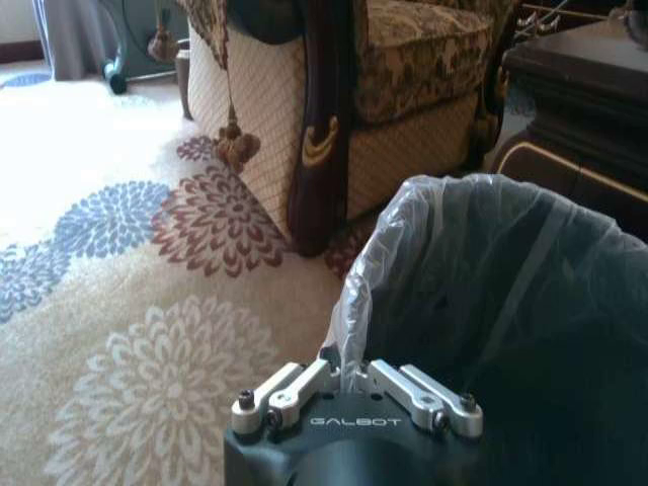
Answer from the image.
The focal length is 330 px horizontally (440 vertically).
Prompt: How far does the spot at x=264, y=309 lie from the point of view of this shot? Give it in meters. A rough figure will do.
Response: 0.86

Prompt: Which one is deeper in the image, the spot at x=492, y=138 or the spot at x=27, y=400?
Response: spot at x=492, y=138

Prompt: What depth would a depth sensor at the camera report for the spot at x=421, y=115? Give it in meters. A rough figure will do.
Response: 1.05

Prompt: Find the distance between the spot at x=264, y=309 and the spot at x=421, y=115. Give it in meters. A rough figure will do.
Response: 0.66

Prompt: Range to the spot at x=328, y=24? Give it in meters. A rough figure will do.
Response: 0.75

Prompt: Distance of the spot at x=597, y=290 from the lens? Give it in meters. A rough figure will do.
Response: 0.21

